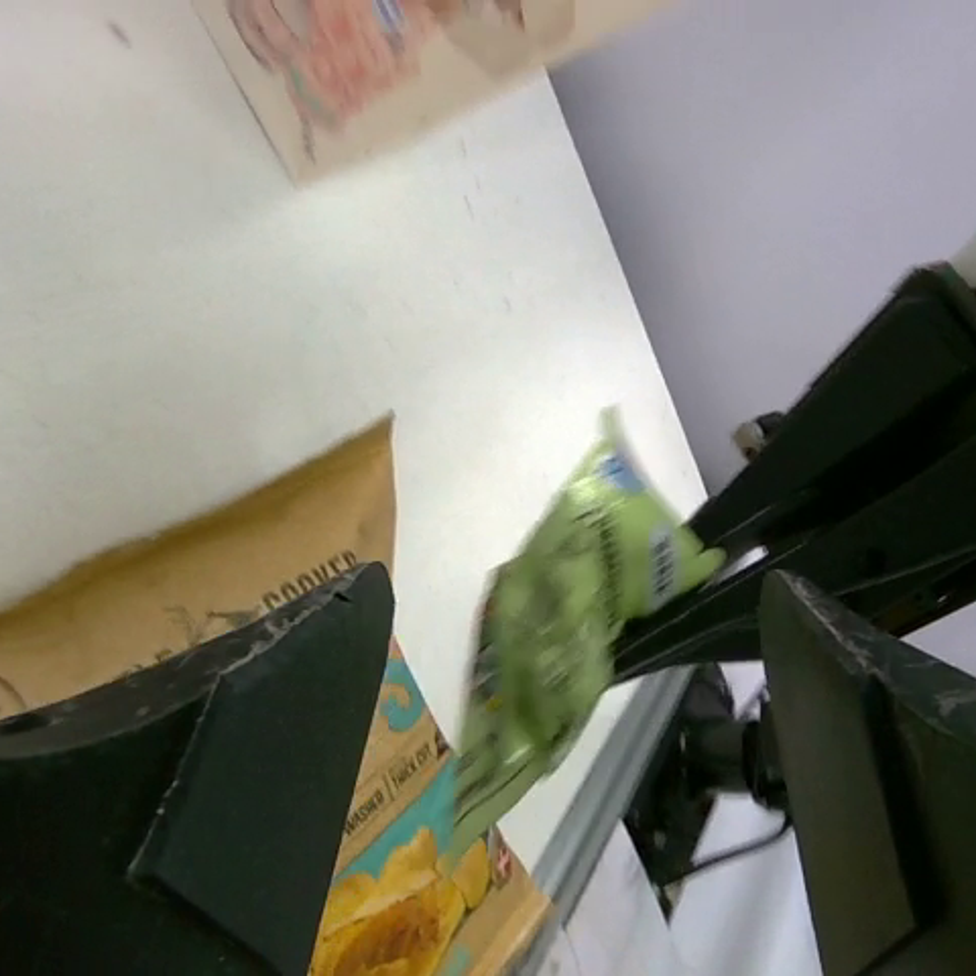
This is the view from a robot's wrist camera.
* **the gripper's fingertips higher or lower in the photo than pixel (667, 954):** higher
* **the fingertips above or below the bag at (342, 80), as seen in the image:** below
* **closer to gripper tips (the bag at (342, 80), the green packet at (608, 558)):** green packet
